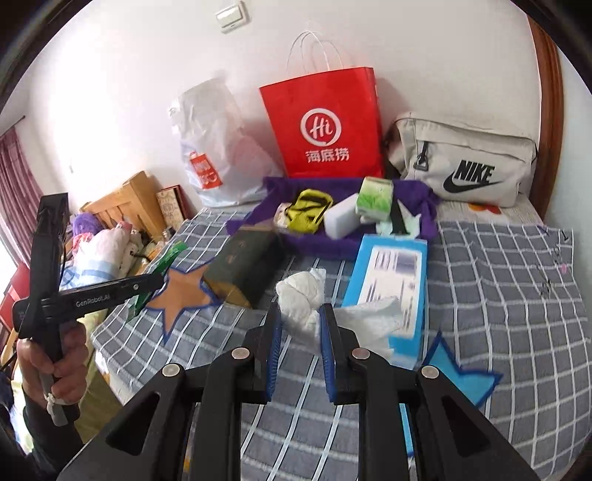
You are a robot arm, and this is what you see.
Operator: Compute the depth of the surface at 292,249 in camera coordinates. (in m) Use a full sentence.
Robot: Along the camera's viewing axis, the surface at 292,249 is 0.378 meters out.
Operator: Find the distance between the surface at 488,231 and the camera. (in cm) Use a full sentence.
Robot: The range from the camera to the surface at 488,231 is 31.6 centimeters.
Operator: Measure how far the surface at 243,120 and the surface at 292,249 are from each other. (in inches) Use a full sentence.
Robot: The segment joining the surface at 243,120 and the surface at 292,249 has a length of 17.7 inches.
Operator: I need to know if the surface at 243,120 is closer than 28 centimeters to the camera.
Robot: No
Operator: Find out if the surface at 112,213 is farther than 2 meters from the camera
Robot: No
